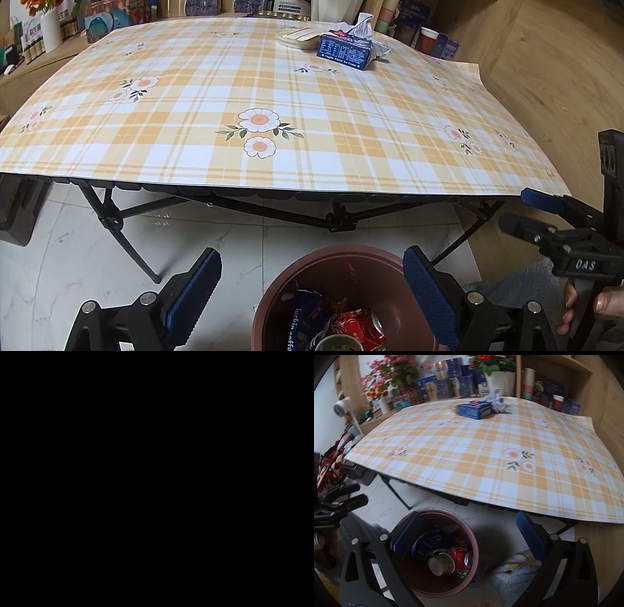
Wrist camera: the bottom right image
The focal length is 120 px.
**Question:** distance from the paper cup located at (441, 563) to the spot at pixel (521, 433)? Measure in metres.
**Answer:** 0.445 m

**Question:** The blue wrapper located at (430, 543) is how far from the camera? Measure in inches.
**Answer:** 13.9 in

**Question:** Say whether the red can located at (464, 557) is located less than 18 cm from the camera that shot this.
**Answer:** no

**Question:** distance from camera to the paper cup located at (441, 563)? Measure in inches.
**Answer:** 11.9 in

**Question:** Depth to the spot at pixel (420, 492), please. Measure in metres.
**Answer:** 0.794 m

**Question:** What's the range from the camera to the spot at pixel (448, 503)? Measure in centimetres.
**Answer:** 72.2 cm

